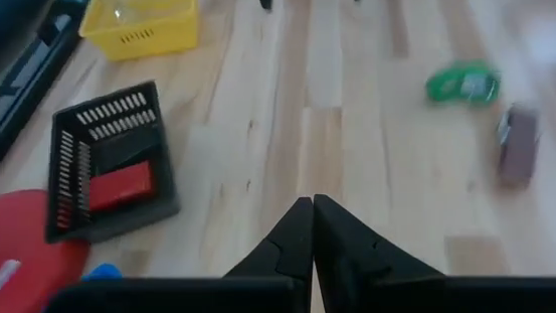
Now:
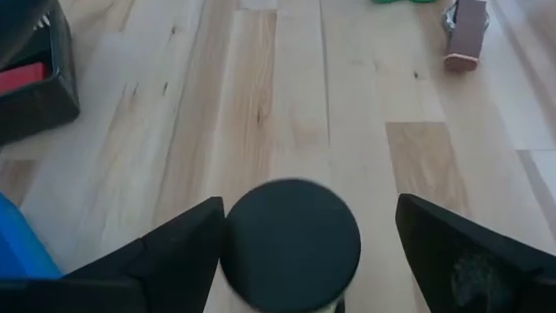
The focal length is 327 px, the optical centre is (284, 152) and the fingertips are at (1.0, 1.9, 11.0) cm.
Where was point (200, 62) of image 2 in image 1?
[276, 161]
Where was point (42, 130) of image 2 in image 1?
[151, 223]
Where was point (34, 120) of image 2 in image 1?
[148, 218]
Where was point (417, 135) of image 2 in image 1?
[474, 249]
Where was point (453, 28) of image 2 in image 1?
[507, 143]
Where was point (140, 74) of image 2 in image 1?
[225, 171]
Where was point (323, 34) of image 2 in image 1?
[384, 136]
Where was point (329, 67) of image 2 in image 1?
[391, 173]
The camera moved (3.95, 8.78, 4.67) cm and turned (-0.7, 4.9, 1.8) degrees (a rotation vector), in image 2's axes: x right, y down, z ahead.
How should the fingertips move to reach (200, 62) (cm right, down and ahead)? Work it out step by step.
Match in image 1: (276, 161)
Lens distortion: small
Corrected for the turn = (276, 161) rotated by (0.7, -4.9, -1.8) degrees = (248, 158)
Disparity in y = 158 - 62 = 96 px
Pixels from centre = 158 - 152 = 6 px
Depth = (focal length × move down - pixels from centre × move ahead) / disparity = (327 × 8.78 - 6 × 4.67) / 96 = (2871.06 - 28.02) / 96 = 2843.04 / 96 = 29.6 cm
Right of the camera = (x - centre x) × depth / focal length = (200 - 284) × 29.6 / 327 = -7.6 cm
Down from the camera = (y - centre y) × depth / focal length = (62 - 152) × 29.6 / 327 = -8.1 cm
From the fingertips = (right, down, depth) - fingertips = (-7.6, -8.1, 29.6) - (1.0, 1.9, 11.0) = (-8.6, -10.0, 18.6) cm
Between the fingers? no
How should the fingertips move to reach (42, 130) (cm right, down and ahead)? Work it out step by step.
Match in image 1: (151, 223)
Lens distortion: small
Corrected for the turn = (151, 223) rotated by (0.7, -4.9, -1.8) degrees = (120, 226)
Disparity in y = 226 - 130 = 96 px
Pixels from centre = 226 - 152 = 74 px
Depth = (focal length × move down - pixels from centre × move ahead) / disparity = (327 × 8.78 - 74 × 4.67) / 96 = (2871.06 - 345.58) / 96 = 2525.48 / 96 = 26.3 cm
Right of the camera ≈ -19.8 cm
Down from the camera ≈ -1.8 cm
From the fingertips = (right, down, depth) - fingertips = (-19.8, -1.8, 26.3) - (1.0, 1.9, 11.0) = (-20.8, -3.7, 15.3) cm
Between the fingers? no
